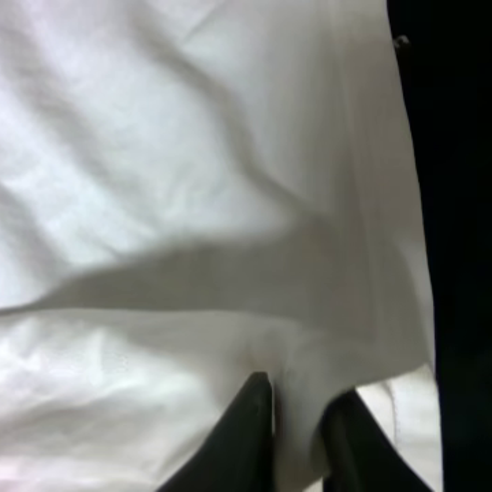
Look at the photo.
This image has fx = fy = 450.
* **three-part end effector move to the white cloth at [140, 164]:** Left: 61 millimetres, then up: 28 millimetres, then forward: 95 millimetres
